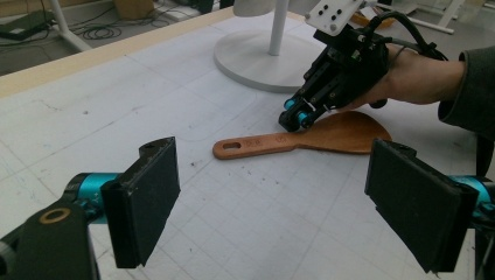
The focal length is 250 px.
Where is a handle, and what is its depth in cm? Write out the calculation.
Position in the image: (236, 148)
Edges: (212, 151), (292, 141)
Span in pixels = √((292 − 212)² + (151 − 141)²) = 81 px
Real span ≈ 9.2 cm
Distance = focal length × real span / span in pixels = 250 × 9.2 / 81 = 28.4 cm
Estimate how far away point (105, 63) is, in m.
0.386
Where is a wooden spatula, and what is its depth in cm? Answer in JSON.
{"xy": [344, 132], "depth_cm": 31.8}
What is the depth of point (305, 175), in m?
0.266
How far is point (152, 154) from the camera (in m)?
0.082
